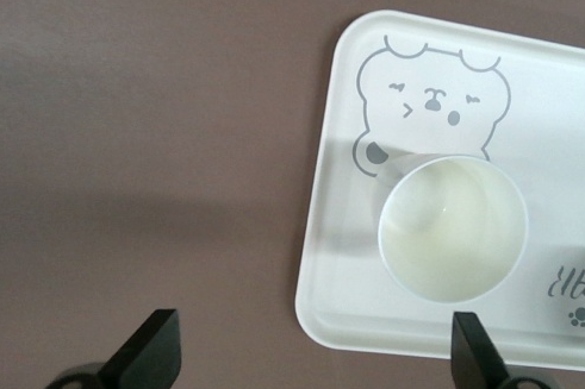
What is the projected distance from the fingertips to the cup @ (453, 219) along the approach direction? 14.2 cm
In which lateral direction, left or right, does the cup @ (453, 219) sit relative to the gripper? Right
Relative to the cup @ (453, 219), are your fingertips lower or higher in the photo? Lower
